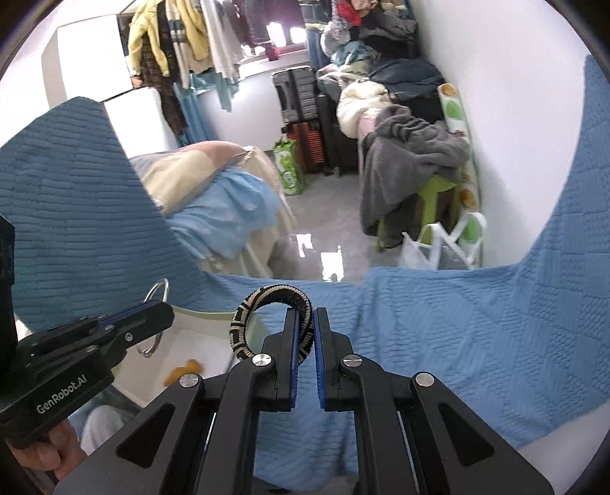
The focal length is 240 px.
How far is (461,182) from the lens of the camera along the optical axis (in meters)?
0.695

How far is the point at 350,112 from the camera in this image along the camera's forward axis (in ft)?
3.368

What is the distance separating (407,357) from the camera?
30.1 centimetres

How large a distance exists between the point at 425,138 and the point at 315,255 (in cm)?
72.5

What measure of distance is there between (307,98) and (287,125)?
247mm

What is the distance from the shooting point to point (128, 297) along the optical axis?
12.92 inches

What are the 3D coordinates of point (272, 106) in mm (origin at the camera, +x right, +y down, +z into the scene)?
(-285, -1372, 1851)

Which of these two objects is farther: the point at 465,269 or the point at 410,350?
the point at 465,269

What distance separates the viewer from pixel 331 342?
92mm

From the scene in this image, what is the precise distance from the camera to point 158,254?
0.397 m

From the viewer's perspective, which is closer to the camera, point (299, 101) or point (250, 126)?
point (299, 101)

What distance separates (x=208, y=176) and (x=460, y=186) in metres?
0.852

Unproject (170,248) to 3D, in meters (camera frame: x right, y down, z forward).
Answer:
(-0.272, -0.011, 0.427)

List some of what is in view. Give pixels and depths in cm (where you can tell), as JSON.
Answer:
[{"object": "black-and-cream patterned woven bangle", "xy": [263, 301]}, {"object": "box", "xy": [214, 335], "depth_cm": 38.7}]

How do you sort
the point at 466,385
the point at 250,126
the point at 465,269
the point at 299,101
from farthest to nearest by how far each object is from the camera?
the point at 250,126
the point at 299,101
the point at 465,269
the point at 466,385

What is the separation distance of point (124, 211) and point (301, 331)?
40.0 centimetres

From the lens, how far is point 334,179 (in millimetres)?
1630

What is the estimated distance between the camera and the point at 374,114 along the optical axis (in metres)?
0.856
